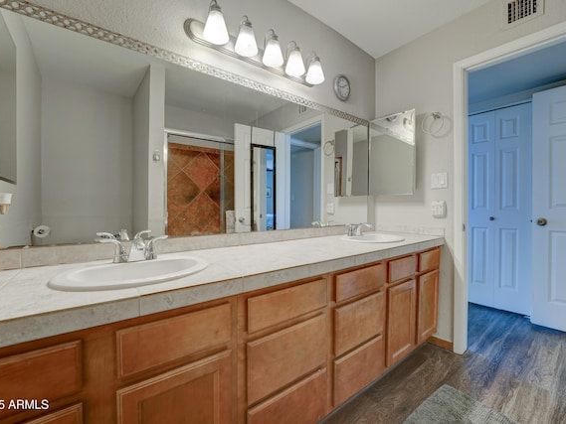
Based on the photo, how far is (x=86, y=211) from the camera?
3.90ft

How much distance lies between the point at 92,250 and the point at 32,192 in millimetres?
304

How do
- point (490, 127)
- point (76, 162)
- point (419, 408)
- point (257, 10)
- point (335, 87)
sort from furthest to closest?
point (490, 127) → point (335, 87) → point (257, 10) → point (419, 408) → point (76, 162)

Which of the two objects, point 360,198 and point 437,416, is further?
point 360,198

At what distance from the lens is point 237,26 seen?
63.2 inches

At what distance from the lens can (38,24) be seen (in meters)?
1.10

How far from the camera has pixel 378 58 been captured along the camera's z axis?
2.47 meters

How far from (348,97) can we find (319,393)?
82.4 inches

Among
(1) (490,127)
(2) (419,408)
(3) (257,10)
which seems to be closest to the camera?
(2) (419,408)

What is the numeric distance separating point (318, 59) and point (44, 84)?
1.54 m

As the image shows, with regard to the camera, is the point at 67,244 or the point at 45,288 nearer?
the point at 45,288

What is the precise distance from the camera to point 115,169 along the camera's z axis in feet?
4.05

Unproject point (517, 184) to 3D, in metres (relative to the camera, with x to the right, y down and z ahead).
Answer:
(2.31, -0.27, 2.57)

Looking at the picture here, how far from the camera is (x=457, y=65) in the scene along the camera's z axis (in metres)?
1.92

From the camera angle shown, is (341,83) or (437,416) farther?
(341,83)

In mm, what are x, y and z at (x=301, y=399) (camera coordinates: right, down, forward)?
(81, 779, 1125)

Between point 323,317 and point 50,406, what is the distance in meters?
0.90

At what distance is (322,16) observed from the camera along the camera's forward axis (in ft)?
6.47

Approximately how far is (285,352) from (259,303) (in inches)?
10.0

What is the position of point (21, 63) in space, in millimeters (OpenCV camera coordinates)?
(-959, -549, 1049)

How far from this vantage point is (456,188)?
1906 millimetres

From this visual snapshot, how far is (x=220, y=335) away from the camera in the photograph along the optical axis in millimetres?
891

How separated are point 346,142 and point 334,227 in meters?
0.73
